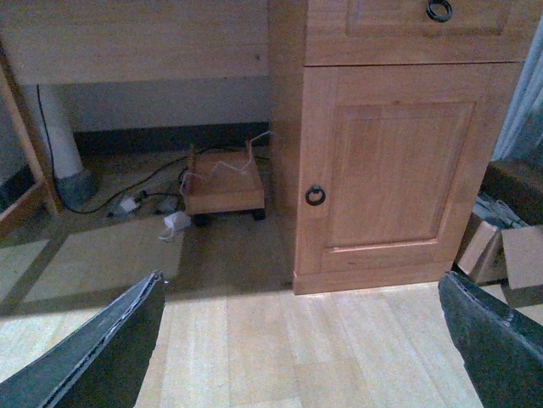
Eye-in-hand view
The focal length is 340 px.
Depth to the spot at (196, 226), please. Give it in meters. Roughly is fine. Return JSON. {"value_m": 1.12}
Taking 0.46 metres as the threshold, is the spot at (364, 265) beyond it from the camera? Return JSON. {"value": true}
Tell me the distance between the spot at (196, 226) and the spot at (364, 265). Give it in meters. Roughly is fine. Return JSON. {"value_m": 0.57}
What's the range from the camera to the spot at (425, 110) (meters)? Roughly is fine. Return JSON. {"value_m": 0.63}
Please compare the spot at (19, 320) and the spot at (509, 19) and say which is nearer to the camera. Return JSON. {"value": "spot at (509, 19)"}
